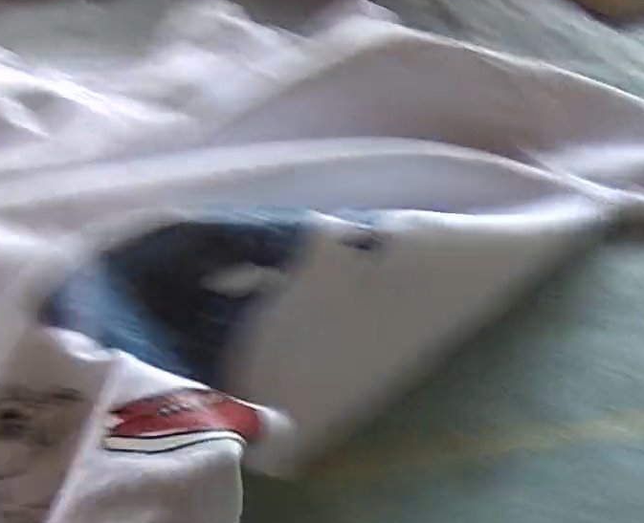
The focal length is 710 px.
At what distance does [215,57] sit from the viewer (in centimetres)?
35.4

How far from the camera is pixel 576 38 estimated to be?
0.52 metres

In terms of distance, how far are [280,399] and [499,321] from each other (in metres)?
0.10

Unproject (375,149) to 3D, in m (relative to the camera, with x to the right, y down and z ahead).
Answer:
(0.023, -0.050, 0.316)

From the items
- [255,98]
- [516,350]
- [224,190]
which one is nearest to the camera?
[516,350]

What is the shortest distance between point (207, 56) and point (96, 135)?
0.266 feet

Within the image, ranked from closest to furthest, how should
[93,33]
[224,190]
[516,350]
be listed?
[516,350], [224,190], [93,33]

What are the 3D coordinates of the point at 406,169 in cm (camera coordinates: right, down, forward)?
(3.6, -4.0, 30.9)

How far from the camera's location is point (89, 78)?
37.8 centimetres

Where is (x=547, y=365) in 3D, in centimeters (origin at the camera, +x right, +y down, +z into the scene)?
(8.1, 3.7, 24.8)

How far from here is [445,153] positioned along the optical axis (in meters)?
0.32

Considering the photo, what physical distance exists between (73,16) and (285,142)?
0.24 meters

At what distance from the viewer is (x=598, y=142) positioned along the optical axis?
0.38 m

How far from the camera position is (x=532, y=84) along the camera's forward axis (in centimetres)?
35.8

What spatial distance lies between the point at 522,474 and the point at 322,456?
0.211 ft

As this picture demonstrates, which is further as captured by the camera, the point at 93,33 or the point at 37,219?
the point at 93,33

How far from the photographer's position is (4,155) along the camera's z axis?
30.2cm

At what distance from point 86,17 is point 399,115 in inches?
9.99

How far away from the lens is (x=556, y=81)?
0.37 meters

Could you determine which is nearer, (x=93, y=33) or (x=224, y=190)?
(x=224, y=190)

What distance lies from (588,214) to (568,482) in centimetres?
14.4

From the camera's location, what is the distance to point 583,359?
0.829 ft

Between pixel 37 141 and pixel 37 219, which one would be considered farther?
pixel 37 141
